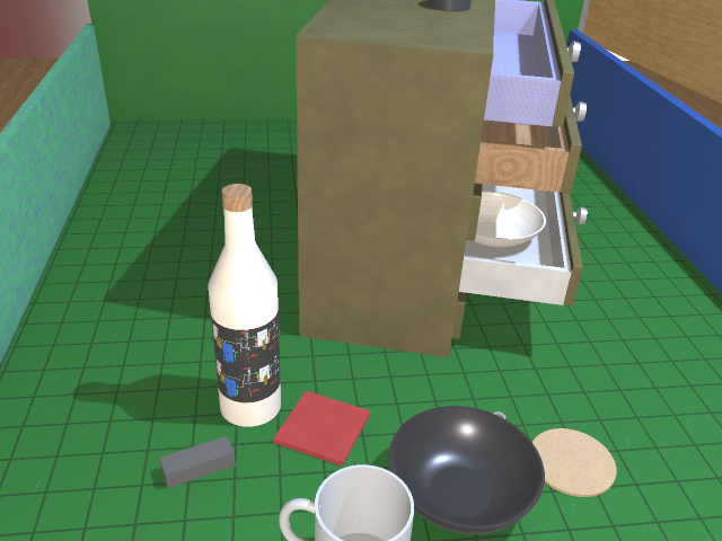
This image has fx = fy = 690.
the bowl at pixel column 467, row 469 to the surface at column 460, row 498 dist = 0.043 metres
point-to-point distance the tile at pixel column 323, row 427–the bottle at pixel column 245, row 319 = 0.179 metres
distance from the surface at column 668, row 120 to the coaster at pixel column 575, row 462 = 0.734 metres
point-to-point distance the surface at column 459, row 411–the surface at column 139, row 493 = 0.369 metres
